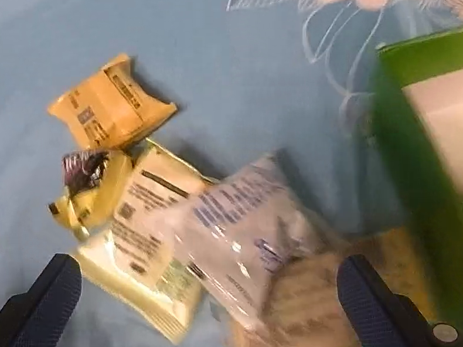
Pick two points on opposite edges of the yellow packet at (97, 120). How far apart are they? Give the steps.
True size: about 6.2 cm
Edge pixels: (75, 139), (140, 86)
Apparent size = sqrt((140 - 75)^2 + (139 - 86)^2) = 84 px
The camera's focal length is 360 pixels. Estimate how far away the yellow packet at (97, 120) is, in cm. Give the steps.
Distance = focal length * true size / apparent size = 360 * 6.2 / 84 = 26.6 cm
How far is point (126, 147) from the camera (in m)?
0.257
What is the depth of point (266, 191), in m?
0.172
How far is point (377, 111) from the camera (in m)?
0.186
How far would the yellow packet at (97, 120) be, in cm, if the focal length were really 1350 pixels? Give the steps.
Distance = focal length * true size / apparent size = 1350 * 6.2 / 84 = 99.6 cm
